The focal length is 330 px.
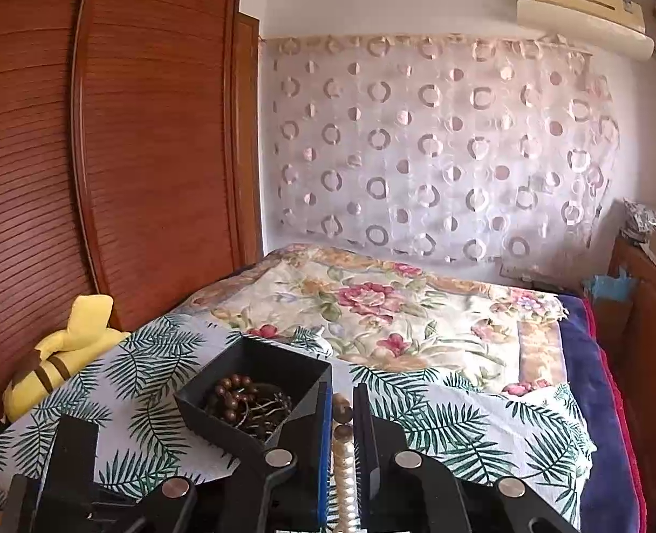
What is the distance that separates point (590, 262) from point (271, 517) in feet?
7.397

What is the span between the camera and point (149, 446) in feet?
0.956

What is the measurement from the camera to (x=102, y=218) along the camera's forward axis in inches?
33.42

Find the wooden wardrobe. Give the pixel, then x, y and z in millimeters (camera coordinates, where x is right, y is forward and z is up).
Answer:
(75, 164), at (-722, 718, 323)

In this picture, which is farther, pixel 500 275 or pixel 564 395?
pixel 500 275

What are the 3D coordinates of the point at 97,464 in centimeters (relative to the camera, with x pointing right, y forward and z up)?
(-26.6, 25.6, -20.8)

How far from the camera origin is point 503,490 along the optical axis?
2.06 inches

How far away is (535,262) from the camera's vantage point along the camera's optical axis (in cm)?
178.2

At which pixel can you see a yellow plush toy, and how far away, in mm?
(64,347), 564 mm

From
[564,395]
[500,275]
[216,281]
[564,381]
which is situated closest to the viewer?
[564,395]

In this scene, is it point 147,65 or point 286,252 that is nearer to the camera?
point 147,65

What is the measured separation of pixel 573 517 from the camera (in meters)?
0.176

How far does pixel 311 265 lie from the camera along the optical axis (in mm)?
1464

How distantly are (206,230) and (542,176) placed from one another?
1.821 metres

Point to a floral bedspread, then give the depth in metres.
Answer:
[398,304], 1.187 metres

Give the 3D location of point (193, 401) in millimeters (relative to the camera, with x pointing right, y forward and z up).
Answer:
(-152, 325, -145)

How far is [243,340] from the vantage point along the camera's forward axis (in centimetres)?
39.9

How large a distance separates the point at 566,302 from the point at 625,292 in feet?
1.770

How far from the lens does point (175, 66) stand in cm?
96.1

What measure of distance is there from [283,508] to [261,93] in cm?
255.7
